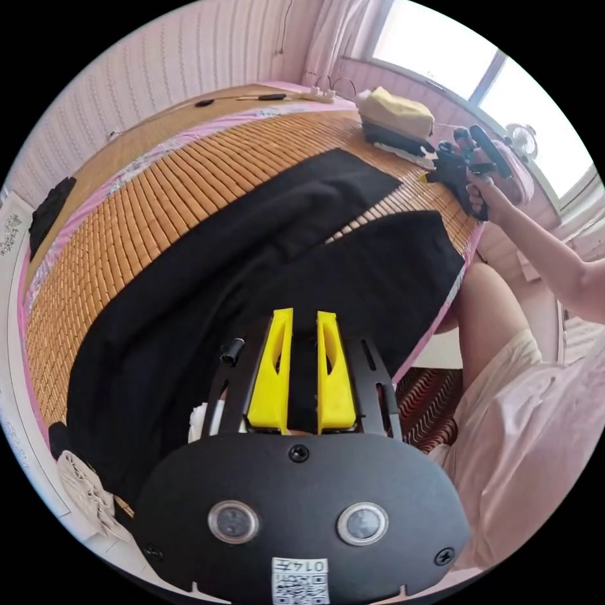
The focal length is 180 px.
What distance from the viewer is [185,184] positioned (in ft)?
1.25

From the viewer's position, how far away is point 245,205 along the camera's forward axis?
36.5 centimetres

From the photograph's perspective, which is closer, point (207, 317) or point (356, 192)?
point (207, 317)

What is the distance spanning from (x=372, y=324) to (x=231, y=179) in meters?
0.48

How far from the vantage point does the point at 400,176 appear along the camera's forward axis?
47.9 cm

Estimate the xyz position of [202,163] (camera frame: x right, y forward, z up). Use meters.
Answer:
(-0.301, 0.410, 0.421)

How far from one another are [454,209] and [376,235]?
0.45m

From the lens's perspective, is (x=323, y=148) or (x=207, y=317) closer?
(x=207, y=317)

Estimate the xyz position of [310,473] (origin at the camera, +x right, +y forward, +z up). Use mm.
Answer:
(2, 38, -48)

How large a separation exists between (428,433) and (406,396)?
17.1cm

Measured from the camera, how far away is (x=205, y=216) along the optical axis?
0.35 m

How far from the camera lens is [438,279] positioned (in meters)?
0.35

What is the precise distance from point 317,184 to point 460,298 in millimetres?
505

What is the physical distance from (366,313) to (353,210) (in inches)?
9.70

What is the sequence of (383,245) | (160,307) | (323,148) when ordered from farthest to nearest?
(323,148), (383,245), (160,307)

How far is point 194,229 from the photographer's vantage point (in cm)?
33.7

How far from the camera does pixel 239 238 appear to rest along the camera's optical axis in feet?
1.08

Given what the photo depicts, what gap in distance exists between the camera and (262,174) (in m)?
0.41

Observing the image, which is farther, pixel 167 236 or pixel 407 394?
pixel 407 394

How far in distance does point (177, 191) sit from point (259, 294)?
0.40 meters

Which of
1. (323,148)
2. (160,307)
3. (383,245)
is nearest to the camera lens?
(160,307)

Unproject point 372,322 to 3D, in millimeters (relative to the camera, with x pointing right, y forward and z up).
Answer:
(125, 309, -36)

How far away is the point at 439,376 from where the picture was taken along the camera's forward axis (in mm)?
426
